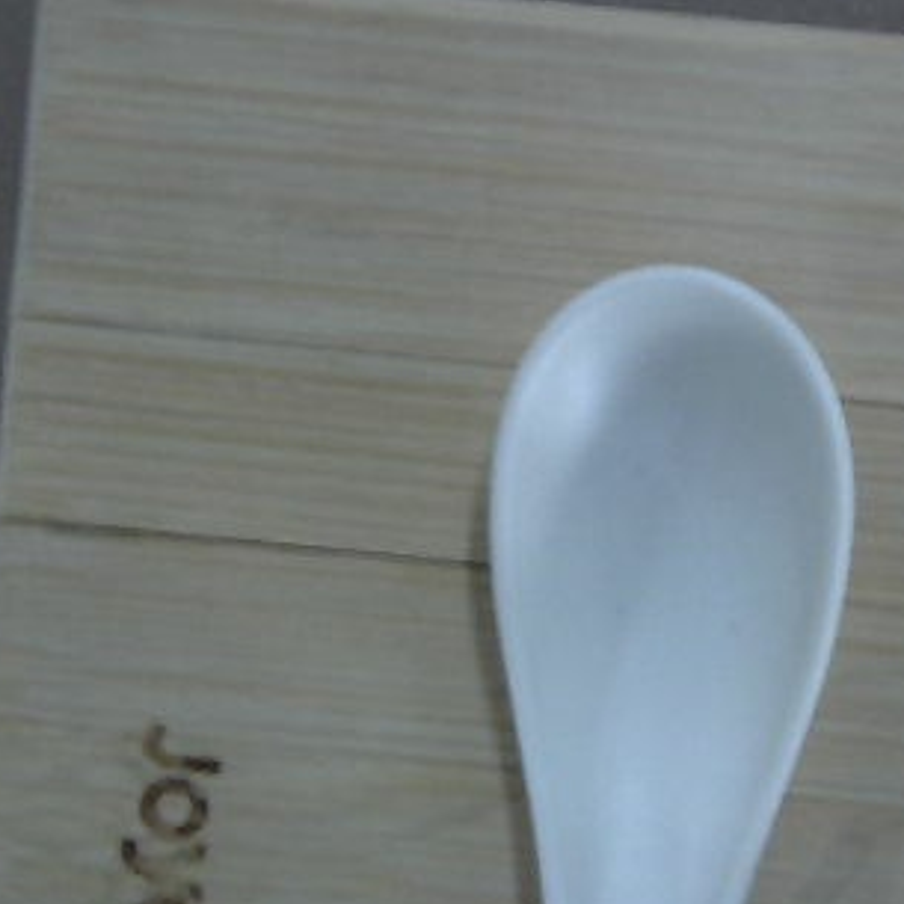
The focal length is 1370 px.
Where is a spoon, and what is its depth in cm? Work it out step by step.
Location: (671, 472)
Edges: (511, 689), (819, 689)
Span in pixels = 819 - 511 = 308 px
Physical span ≈ 3.4 cm
Depth = focal length · physical span / span in pixels = 1370 · 3.4 / 308 = 15.1 cm
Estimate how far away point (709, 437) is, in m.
0.151
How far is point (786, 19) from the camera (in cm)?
16.8
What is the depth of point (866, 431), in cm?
15.3
